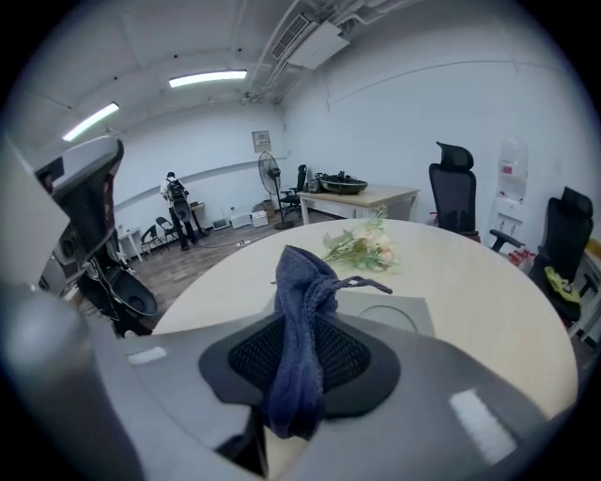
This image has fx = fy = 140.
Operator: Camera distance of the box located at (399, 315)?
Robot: The distance from the camera to the box located at (399, 315) is 0.16 metres.
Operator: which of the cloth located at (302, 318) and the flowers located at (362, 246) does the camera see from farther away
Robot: Out of the cloth located at (302, 318) and the flowers located at (362, 246), the one further from the camera is the flowers.
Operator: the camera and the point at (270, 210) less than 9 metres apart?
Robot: Yes.
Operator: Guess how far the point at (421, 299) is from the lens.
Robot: Looking through the camera, the point at (421, 299) is about 0.17 metres away.
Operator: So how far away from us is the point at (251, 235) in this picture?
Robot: Along the camera's viewing axis, the point at (251, 235) is 2.77 metres out.
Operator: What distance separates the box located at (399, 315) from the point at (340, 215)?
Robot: The Euclidean distance from the box located at (399, 315) to the point at (340, 215) measures 2.95 metres.
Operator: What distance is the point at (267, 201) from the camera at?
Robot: The range from the camera to the point at (267, 201) is 3.87 metres.
